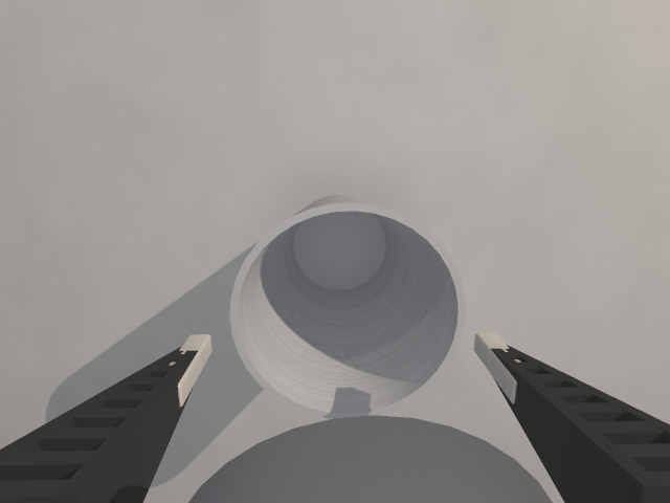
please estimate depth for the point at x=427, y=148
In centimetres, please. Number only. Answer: 24.9
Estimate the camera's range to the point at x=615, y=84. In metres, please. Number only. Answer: 0.241
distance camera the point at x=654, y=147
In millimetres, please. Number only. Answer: 251
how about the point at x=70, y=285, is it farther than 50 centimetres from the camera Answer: no
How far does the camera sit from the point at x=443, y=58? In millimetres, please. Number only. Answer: 235
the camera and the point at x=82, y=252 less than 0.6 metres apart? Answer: yes
